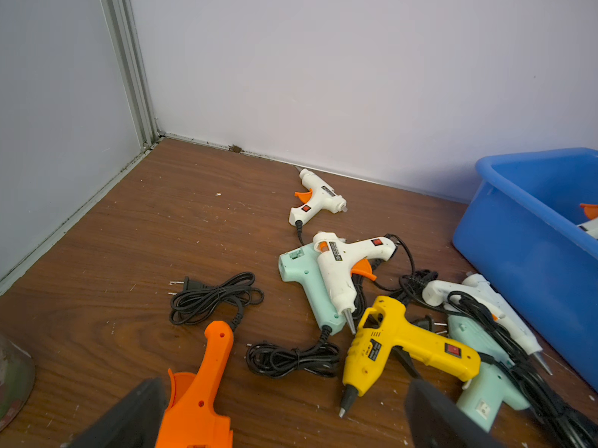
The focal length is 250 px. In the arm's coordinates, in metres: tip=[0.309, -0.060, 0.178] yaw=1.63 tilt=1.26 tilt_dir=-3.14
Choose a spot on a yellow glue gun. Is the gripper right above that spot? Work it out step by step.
Yellow glue gun: at (399, 339)
Spot straight below the gripper: below the picture
Offset right in the picture ≈ 0.147 m
Offset up in the picture ≈ 0.086 m
Picture right, in the arm's axes = (cos(yaw), sin(yaw)) = (cos(1.63), sin(1.63)) = (-0.059, 0.998)
Picture up, in the arm's axes = (-sin(yaw), cos(yaw)) = (-0.998, -0.059)
Move = offset right × picture right + offset up × picture up = 0.147 × (-0.059, 0.998) + 0.086 × (-0.998, -0.059) = (-0.095, 0.142) m
New position = tip + move = (0.309, -0.060) + (-0.095, 0.142) = (0.214, 0.082) m
Distance to move = √((-0.095)² + 0.142²) = 0.171 m
Lined up (within 0.02 m)? 0.171 ≥ 0.02, so no
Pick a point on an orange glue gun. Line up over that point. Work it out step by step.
Orange glue gun: at (204, 387)
Spot straight below the gripper: below the picture
Offset right in the picture ≈ -0.042 m
Offset up in the picture ≈ 0.040 m
Picture right, in the arm's axes = (cos(yaw), sin(yaw)) = (cos(1.63), sin(1.63)) = (-0.059, 0.998)
Picture up, in the arm's axes = (-sin(yaw), cos(yaw)) = (-0.998, -0.059)
Move = offset right × picture right + offset up × picture up = -0.042 × (-0.059, 0.998) + 0.040 × (-0.998, -0.059) = (-0.037, -0.044) m
New position = tip + move = (0.309, -0.060) + (-0.037, -0.044) = (0.272, -0.104) m
Distance to move = √((-0.037)² + (-0.044)²) = 0.057 m
Lined up to begin with (within 0.02 m)? 0.057 ≥ 0.02, so no
